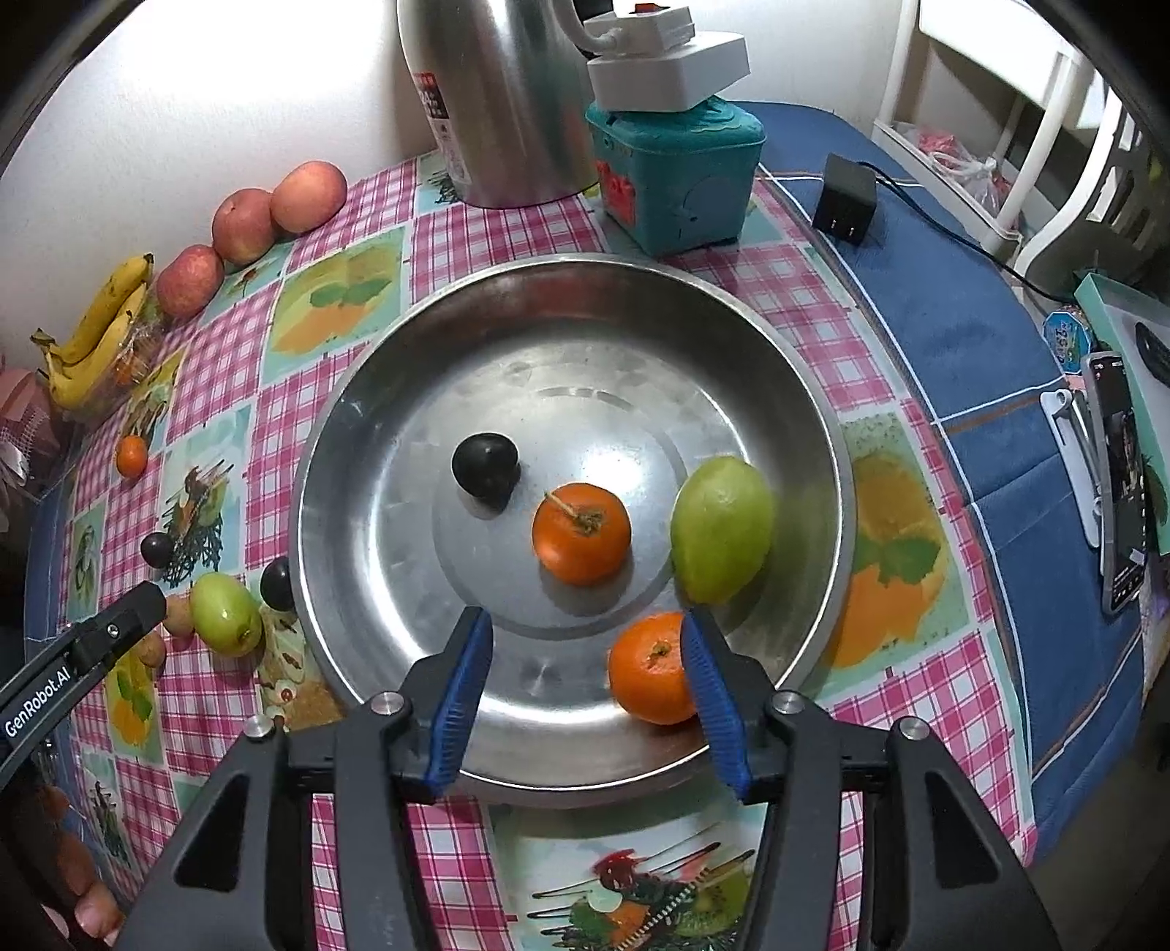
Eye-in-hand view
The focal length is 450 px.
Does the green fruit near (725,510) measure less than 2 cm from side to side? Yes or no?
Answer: No.
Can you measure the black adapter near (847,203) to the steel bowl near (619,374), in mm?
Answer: About 199 mm.
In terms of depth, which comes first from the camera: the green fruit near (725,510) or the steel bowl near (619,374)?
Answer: The green fruit.
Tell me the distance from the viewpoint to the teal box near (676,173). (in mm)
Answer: About 173 mm.
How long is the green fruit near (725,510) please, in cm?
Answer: About 5.2 cm.
